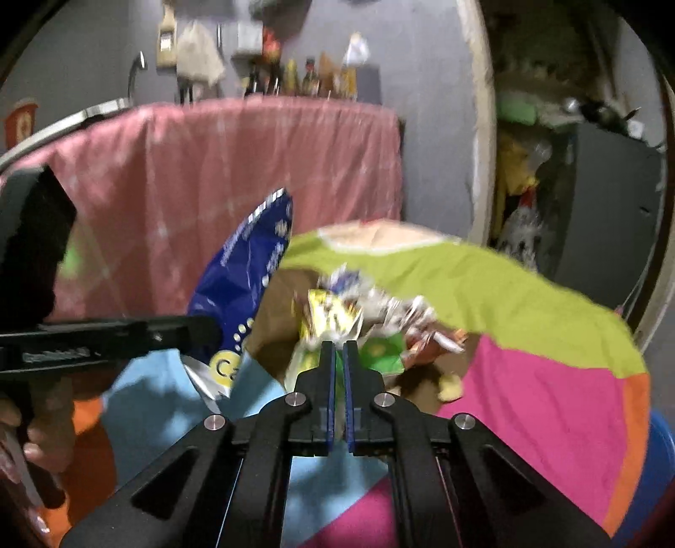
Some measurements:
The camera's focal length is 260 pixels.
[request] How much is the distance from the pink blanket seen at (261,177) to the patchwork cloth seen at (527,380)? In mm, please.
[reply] ~386 mm.
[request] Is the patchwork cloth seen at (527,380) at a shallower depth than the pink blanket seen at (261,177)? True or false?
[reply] True.
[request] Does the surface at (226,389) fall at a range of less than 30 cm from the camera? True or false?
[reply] True.
